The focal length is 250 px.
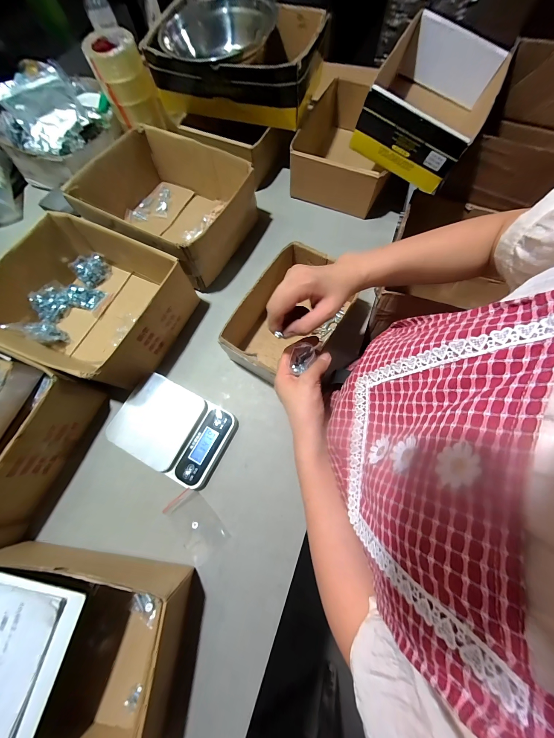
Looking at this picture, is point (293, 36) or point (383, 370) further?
point (293, 36)

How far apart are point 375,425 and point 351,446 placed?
3.3 centimetres

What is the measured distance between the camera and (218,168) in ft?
1.951

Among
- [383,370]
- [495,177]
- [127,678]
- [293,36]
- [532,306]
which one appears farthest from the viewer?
[293,36]

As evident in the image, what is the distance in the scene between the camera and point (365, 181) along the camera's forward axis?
0.561 metres

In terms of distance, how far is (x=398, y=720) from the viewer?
0.187 meters

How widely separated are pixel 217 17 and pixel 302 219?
48.9 cm

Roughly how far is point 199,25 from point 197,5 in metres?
0.030

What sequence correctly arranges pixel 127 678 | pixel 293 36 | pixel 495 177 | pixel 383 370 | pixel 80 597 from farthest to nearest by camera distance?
pixel 293 36 > pixel 495 177 > pixel 127 678 > pixel 80 597 > pixel 383 370

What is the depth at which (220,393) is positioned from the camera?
0.496 meters

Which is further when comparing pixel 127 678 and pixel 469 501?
pixel 127 678

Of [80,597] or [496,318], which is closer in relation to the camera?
[496,318]

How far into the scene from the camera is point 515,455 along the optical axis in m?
0.141

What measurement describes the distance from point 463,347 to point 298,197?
62.5cm

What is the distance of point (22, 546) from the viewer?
39.5 cm

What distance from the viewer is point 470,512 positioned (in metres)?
0.148

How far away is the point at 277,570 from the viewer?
40.4 cm

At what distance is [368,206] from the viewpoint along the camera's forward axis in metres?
0.604

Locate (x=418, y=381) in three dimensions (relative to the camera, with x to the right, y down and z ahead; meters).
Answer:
(0.125, 0.011, 0.224)

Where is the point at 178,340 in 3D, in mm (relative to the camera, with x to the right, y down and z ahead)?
(-210, -62, 542)

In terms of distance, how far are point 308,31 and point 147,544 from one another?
114.8 cm

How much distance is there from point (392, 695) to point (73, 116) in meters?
1.131

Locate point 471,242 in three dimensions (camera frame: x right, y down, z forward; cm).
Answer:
(25.7, -16.7, 33.6)
